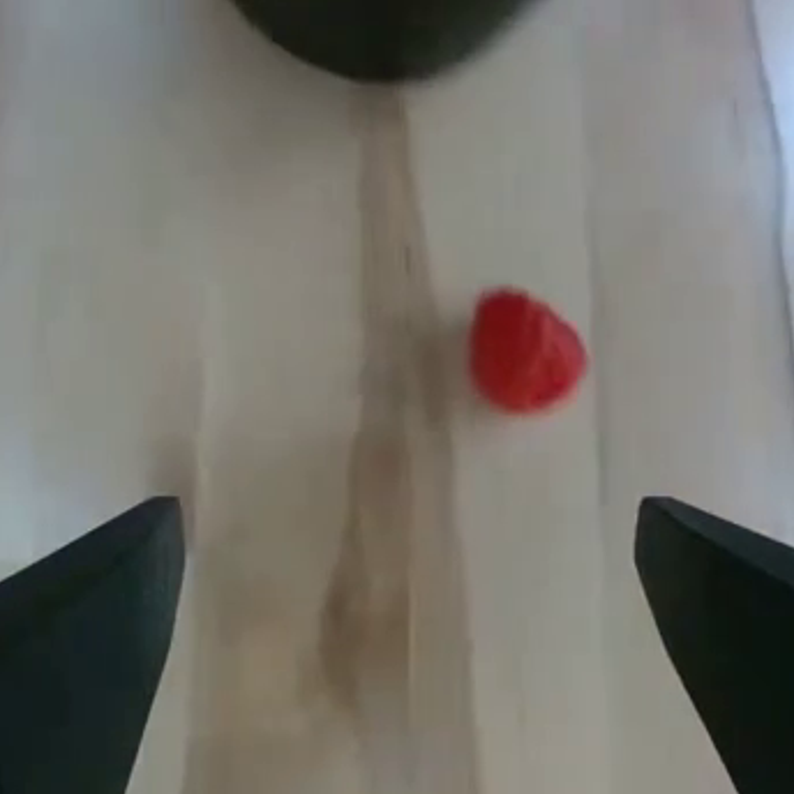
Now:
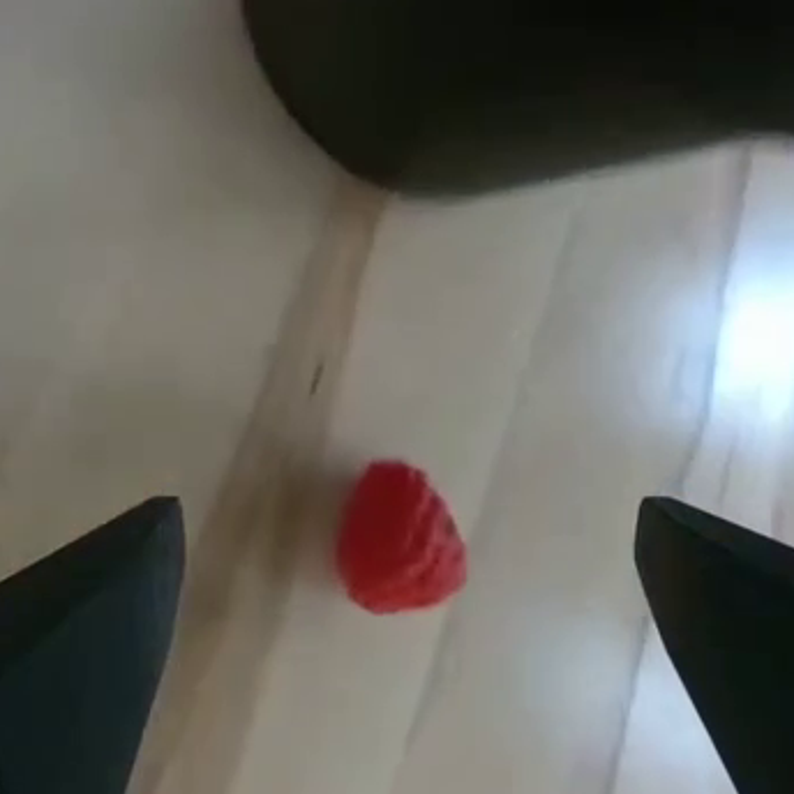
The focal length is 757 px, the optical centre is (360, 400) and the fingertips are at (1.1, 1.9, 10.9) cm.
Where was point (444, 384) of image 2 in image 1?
[515, 216]
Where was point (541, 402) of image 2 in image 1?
[613, 194]
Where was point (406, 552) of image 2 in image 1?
[529, 357]
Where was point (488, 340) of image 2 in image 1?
[540, 166]
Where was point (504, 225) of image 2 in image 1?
[515, 65]
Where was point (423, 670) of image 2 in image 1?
[591, 443]
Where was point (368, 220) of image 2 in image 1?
[393, 115]
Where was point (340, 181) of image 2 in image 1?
[352, 92]
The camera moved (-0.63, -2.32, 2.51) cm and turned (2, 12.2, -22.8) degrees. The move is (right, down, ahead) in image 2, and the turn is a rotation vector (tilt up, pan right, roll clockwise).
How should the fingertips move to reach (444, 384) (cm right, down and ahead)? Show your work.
Match in image 1: (515, 216)
Lens distortion: small
Corrected for the turn = (515, 216) rotated by (-2, -12.2, 22.8) degrees = (407, 289)
Shift in y = 289 − 384 = -95 px
Pixels from centre = 289 − 400 = -111 px
Depth = (focal length × move down − pixels from centre × move ahead) ÷ shift = (757 × (-2.32) − (-111) × 2.51) ÷ (-95) = (-1756.24 − (-278.61)) ÷ (-95) = -1477.63 ÷ (-95) = 15.6 cm
Right of the camera = (x − centre x) × depth ÷ focal length = (444 − 360) × 15.6 ÷ 757 = 1.7 cm
Down from the camera = (y − centre y) × depth ÷ focal length = (384 − 400) × 15.6 ÷ 757 = -0.3 cm
From the fingertips = (right, down, depth) − fingertips = (1.7, -0.3, 15.6) − (1.1, 1.9, 10.9) = (0.6, -2.2, 4.7) cm
Would the fingertips close on that exact spot? no
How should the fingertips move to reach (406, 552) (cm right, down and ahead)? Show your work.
Match in image 1: (529, 357)
Lens distortion: small
Corrected for the turn = (529, 357) rotated by (-2, -12.2, 22.8) degrees = (367, 419)
Shift in y = 419 − 552 = -133 px
Pixels from centre = 419 − 400 = 19 px
Depth = (focal length × move down − pixels from centre × move ahead) ÷ shift = (757 × (-2.32) − 19 × 2.51) ÷ (-133) = (-1756.24 − 47.69) ÷ (-133) = -1803.93 ÷ (-133) = 13.6 cm
Right of the camera = (x − centre x) × depth ÷ focal length = (406 − 360) × 13.6 ÷ 757 = 0.8 cm
Down from the camera = (y − centre y) × depth ÷ focal length = (552 − 400) × 13.6 ÷ 757 = 2.7 cm
From the fingertips = (right, down, depth) − fingertips = (0.8, 2.7, 13.6) − (1.1, 1.9, 10.9) = (-0.3, 0.8, 2.7) cm
Would the fingertips close on that exact spot? no
